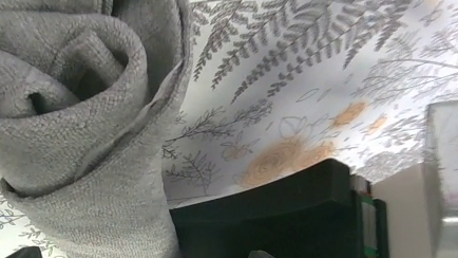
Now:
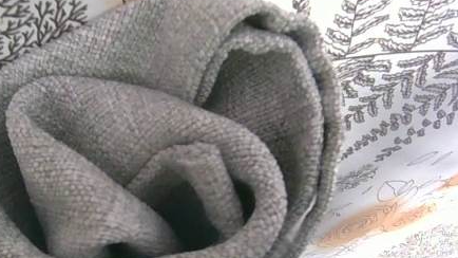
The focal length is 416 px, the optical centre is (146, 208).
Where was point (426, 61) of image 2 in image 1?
[284, 4]
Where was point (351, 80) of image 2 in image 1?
[229, 19]
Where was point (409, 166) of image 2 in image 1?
[298, 102]
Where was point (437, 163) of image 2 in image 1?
[321, 100]
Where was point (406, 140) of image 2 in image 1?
[288, 76]
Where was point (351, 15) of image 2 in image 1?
out of view
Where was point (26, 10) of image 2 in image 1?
out of view
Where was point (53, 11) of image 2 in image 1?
out of view
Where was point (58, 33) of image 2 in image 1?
out of view
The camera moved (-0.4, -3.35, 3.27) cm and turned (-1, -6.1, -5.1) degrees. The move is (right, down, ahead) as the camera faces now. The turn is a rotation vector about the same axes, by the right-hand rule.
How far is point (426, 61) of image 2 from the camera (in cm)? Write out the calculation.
Same point in image 1: (284, 4)
Lens distortion: too large to triangulate
Depth ~ 11.6 cm
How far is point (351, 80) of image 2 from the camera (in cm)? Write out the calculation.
Same point in image 1: (229, 19)
Lens distortion: small
Without the rotation = (229, 19) rotated by (1, 6.1, 5.1) degrees = (295, 15)
Parallax in y = 15 - 80 = -65 px
Pixels from centre = 15 - 208 = -193 px
Depth = (focal length * move down - pixels from centre * move ahead) / parallax = (416 * (-3.35) - (-193) * 3.27) / (-65) = (-1393.6 - (-631.11)) / (-65) = -762.49 / (-65) = 11.7 cm
